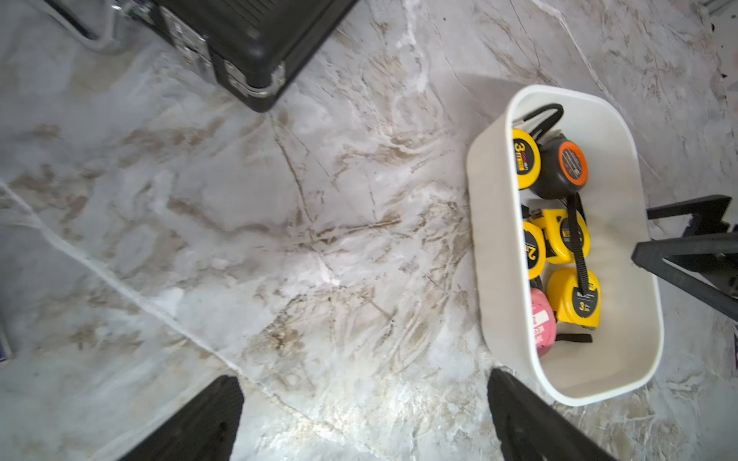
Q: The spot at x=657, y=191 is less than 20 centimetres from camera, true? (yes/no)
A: no
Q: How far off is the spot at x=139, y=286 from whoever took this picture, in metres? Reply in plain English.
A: The spot at x=139, y=286 sits 0.175 metres from the camera.
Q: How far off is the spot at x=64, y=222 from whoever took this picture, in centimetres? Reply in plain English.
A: The z-distance from the camera to the spot at x=64, y=222 is 16.7 centimetres.
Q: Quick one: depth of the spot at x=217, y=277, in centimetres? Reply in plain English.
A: Seen from the camera, the spot at x=217, y=277 lies at a depth of 19.0 centimetres.
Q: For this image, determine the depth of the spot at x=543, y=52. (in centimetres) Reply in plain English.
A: From the viewpoint of this photo, the spot at x=543, y=52 is 32.5 centimetres away.
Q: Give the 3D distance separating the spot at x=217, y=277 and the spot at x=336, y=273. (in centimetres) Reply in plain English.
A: As the crow flies, the spot at x=217, y=277 to the spot at x=336, y=273 is 8.8 centimetres.
